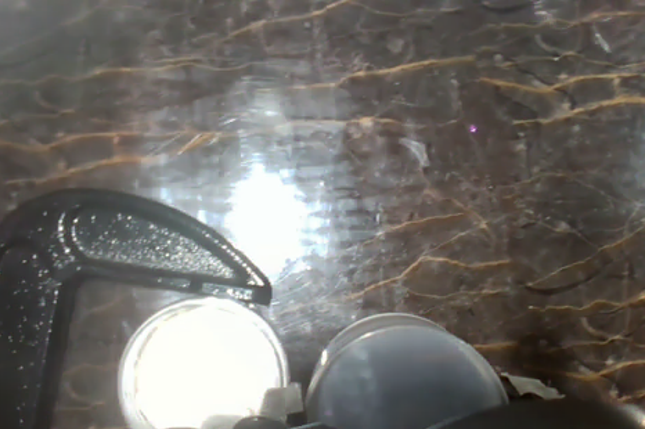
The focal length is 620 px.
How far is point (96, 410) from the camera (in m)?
0.308
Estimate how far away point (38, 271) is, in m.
0.299
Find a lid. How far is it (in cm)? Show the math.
Pixel: (204, 361)
Opposite edges: (119, 371), (286, 367)
Span in pixels = √((286 − 119)² + (371 − 367)²) = 167 px
Real span ≈ 6.2 cm
Distance from the camera = focal length × real span ÷ span in pixels = 620 × 6.2 ÷ 167 = 23.0 cm
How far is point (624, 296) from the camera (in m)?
0.316
